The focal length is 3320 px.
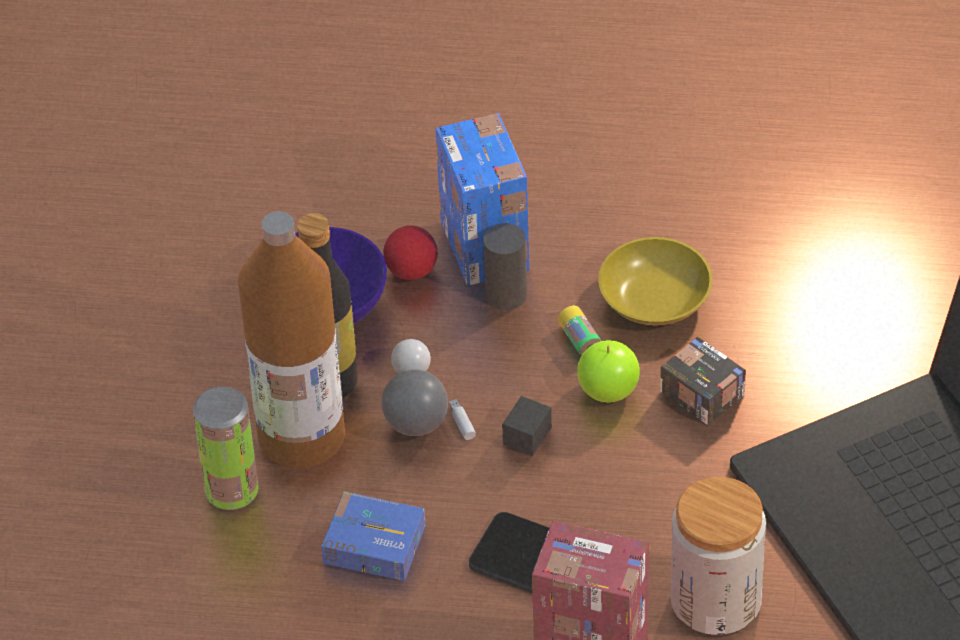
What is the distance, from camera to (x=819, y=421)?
3312 mm

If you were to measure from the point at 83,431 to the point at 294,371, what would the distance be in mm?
275

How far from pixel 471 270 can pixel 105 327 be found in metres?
0.383

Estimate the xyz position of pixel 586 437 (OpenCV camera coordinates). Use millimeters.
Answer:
(106, 117, 3323)

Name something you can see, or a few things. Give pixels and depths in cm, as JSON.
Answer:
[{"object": "cylinder", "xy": [505, 266], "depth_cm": 338.8}, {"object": "bottle", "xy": [291, 348], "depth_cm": 317.2}]

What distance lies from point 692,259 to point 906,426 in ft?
0.989

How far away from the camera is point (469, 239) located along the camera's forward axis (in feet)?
11.188

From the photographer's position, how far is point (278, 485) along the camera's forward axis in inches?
129.71

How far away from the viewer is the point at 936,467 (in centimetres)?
326.9

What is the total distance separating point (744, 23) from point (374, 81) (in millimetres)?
419

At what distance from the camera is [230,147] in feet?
11.831

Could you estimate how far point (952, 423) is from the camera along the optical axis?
10.843 feet

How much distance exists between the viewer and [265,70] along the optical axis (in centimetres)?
368.3

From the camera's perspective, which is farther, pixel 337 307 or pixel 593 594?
pixel 337 307

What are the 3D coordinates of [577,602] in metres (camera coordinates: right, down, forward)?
(0.089, 0.257, 3.024)

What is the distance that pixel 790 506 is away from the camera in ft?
10.638

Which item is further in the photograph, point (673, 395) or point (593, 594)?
point (673, 395)

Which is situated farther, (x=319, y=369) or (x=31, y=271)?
(x=31, y=271)
